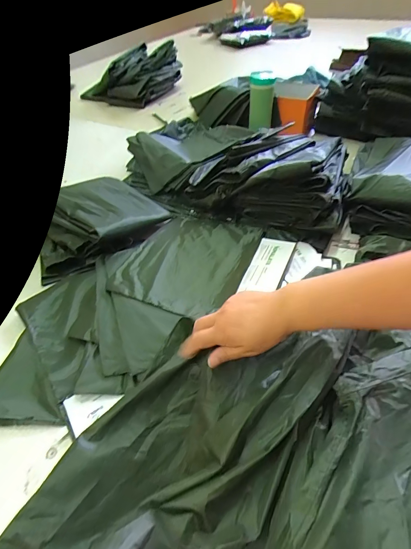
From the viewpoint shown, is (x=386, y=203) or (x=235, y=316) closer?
(x=235, y=316)

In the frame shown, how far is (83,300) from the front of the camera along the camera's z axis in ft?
1.768

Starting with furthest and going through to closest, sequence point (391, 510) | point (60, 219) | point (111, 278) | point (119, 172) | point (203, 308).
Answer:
point (119, 172) > point (60, 219) > point (111, 278) > point (203, 308) > point (391, 510)

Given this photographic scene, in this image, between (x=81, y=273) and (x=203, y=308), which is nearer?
(x=203, y=308)

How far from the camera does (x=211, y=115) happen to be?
3.314 ft

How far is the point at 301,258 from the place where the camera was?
566 mm

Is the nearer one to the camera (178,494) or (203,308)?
(178,494)

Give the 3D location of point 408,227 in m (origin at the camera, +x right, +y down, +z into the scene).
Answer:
(0.392, -0.090, 0.572)

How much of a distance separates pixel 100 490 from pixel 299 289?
1.056ft

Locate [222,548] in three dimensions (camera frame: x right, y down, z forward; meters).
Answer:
(0.016, 0.266, 0.289)

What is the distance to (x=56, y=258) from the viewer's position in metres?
0.606

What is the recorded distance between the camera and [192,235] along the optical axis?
636 millimetres

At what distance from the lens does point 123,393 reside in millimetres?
428

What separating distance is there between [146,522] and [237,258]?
407mm

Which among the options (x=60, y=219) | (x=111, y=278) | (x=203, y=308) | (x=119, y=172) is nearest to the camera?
(x=203, y=308)

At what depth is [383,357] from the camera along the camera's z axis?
43.7cm

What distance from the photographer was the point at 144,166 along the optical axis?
0.815 metres

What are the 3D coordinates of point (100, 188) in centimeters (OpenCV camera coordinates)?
(-25.8, -21.1, 72.8)

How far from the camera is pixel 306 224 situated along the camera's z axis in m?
0.602

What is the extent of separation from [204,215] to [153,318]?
312 millimetres

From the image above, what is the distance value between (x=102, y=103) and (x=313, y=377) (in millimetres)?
1367

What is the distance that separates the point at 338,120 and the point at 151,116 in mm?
663

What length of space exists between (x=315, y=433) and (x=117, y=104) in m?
1.384
